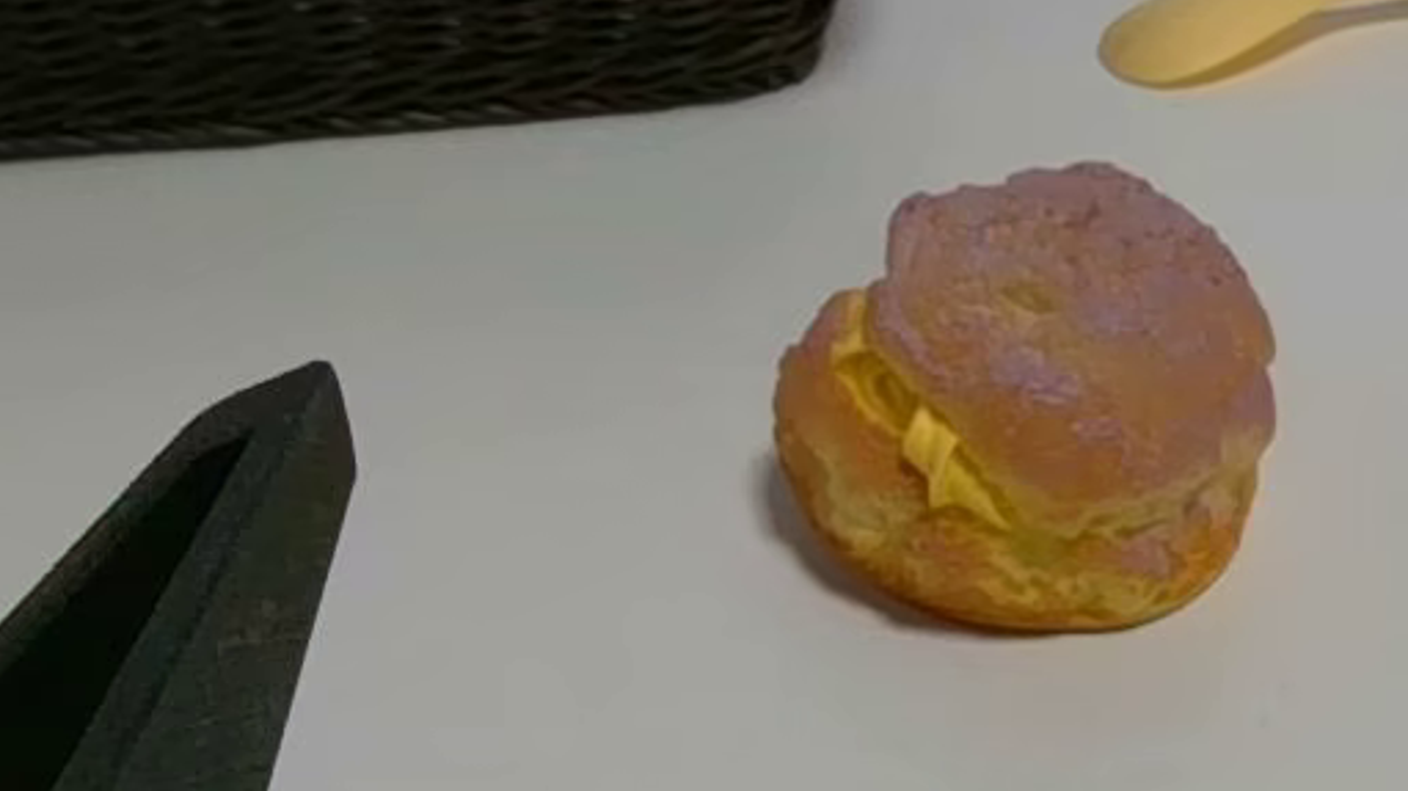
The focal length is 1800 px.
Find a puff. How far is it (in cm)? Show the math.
Pixel: (1023, 398)
Edge pixels: (775, 396), (1271, 396)
Apparent size = 1271 - 775 = 496 px
True size ≈ 7.6 cm
Depth = focal length · true size / apparent size = 1800 · 7.6 / 496 = 27.6 cm
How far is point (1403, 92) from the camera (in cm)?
41.8
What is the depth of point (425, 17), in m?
0.406
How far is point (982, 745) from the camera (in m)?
0.261
